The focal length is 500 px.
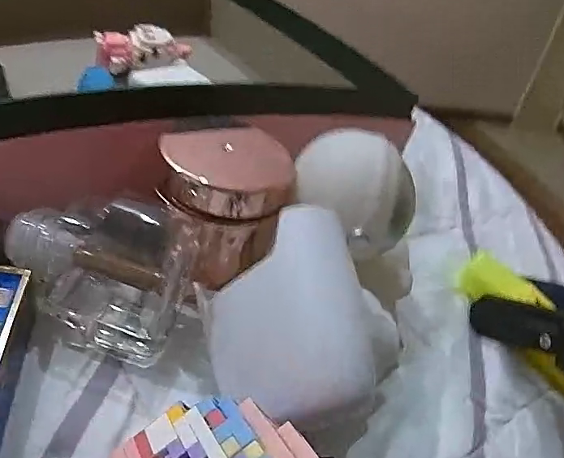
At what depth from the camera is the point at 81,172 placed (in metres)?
0.160

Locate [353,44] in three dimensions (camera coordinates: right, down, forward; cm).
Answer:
(30.6, -75.0, 191.9)

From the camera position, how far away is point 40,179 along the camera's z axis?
0.152m

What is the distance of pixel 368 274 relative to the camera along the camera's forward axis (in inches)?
6.51

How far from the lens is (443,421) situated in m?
0.159

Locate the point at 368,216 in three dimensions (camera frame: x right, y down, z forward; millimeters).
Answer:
(26, -4, 150)

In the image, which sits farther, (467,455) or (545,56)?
(545,56)

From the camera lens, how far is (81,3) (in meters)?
0.322

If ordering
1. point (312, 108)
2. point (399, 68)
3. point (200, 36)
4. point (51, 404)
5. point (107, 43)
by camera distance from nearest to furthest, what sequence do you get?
point (51, 404)
point (312, 108)
point (107, 43)
point (200, 36)
point (399, 68)

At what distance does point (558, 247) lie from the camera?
29.4 centimetres

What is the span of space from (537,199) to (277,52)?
2373mm

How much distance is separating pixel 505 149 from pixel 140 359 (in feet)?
9.503

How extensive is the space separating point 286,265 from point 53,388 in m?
0.074

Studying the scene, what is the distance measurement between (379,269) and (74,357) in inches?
4.07

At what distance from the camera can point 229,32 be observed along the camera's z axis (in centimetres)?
35.9

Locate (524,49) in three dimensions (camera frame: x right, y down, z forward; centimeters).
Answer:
(147.5, -113.2, 263.3)

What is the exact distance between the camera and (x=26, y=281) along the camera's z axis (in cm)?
13.1

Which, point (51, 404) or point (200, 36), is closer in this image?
point (51, 404)

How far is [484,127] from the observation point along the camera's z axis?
2813 millimetres

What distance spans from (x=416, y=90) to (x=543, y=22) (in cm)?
115.6

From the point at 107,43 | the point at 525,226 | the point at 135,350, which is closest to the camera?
the point at 135,350

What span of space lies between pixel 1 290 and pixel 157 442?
67 millimetres

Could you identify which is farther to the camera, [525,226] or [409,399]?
[525,226]
